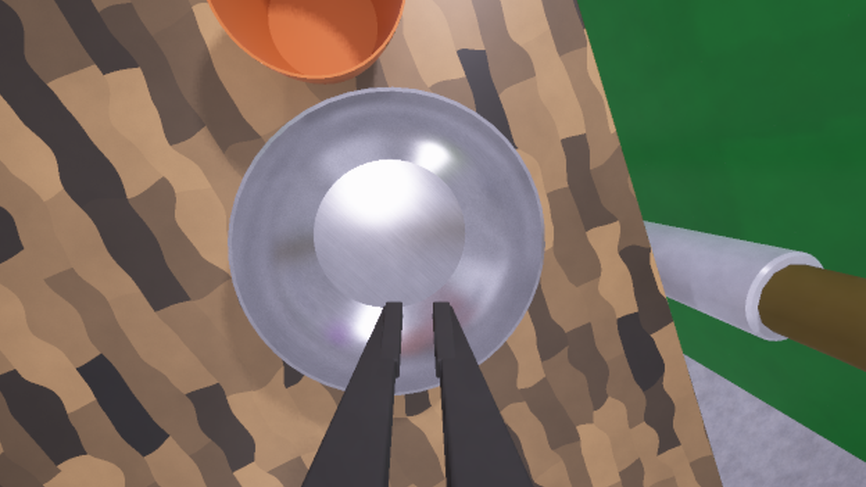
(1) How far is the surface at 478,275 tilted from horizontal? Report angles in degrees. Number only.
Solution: 38
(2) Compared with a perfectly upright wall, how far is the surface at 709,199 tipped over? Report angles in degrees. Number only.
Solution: 0
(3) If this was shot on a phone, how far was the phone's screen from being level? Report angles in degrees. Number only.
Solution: 16
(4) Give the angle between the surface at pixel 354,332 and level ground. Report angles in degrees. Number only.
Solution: 40
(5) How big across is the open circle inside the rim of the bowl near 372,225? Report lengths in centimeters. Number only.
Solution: 19.8
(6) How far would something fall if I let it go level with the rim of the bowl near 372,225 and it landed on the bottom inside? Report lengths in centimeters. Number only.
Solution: 5.6
